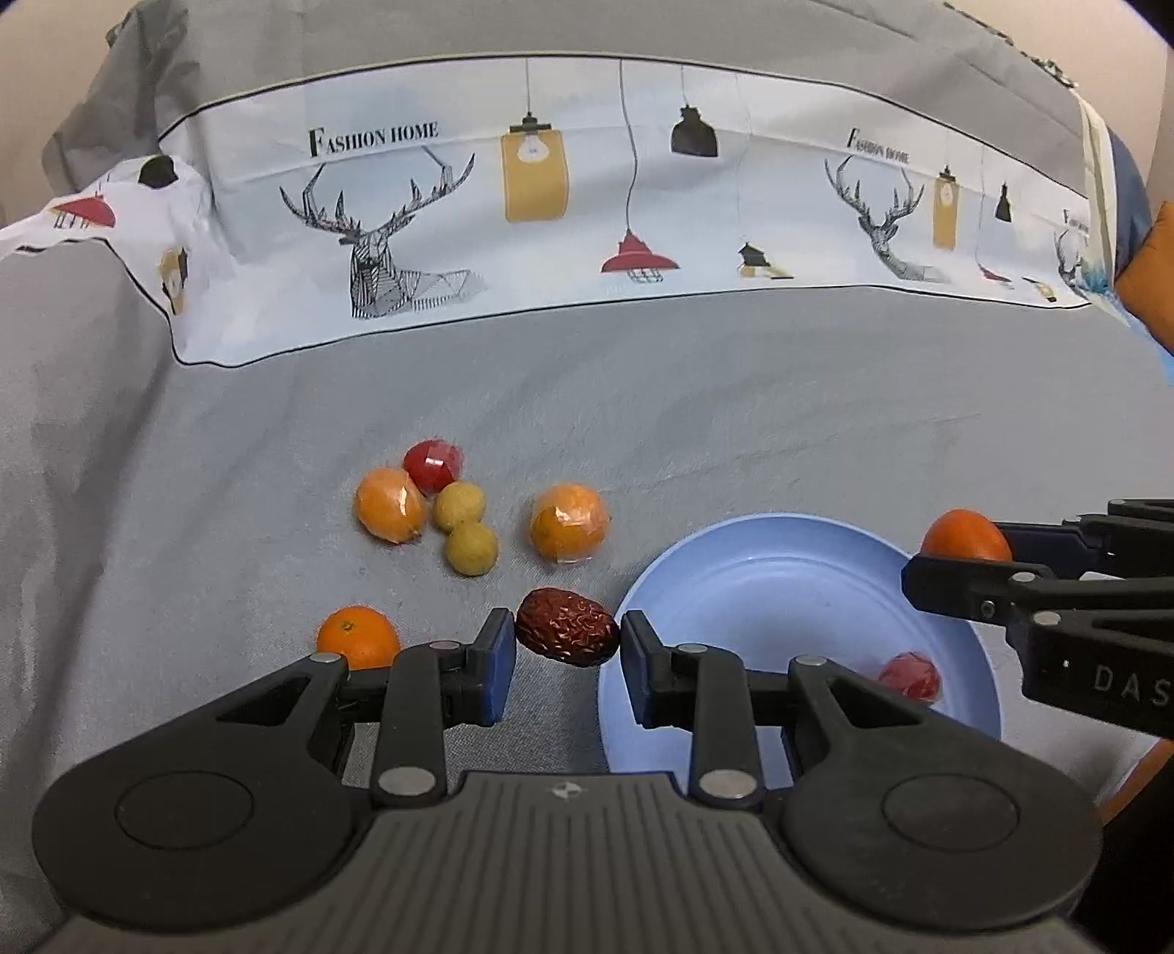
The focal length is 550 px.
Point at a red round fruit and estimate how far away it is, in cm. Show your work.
Pixel: (434, 461)
Endpoints: (420, 441), (448, 484)
Size in the image = sqrt((448 - 420)^2 + (484 - 441)^2) = 51 px
Physical size ≈ 3.0 cm
Depth = focal length * physical size / size in the image = 550 * 3.0 / 51 = 32.4 cm
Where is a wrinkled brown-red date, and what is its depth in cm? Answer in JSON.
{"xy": [560, 624], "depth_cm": 15.0}
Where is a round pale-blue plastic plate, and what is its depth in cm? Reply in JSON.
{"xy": [772, 588], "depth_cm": 26.6}
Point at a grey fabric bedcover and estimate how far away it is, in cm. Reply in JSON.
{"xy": [181, 541], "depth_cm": 26.5}
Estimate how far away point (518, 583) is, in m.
0.273
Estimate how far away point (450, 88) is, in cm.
41.4
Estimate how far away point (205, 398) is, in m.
0.353
